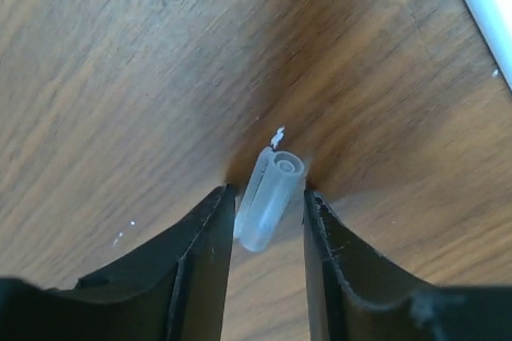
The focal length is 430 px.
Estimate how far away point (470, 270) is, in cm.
16.3
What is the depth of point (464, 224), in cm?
15.1
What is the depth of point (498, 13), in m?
0.10
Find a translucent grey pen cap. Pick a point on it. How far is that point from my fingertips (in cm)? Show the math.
Where the fingertips would meet: pixel (267, 195), depth ≈ 14.8 cm
Translucent grey pen cap: pixel (271, 211), depth ≈ 14.5 cm
Forward = object depth - fingertip depth = 14.5 - 14.8 = -0.3 cm
Right of the fingertips ≈ 0.2 cm
Down from the fingertips ≈ 0.5 cm
Distance = √(forward² + right² + down²) = √((-0.3)² + 0.2² + 0.5²) = 0.6 cm
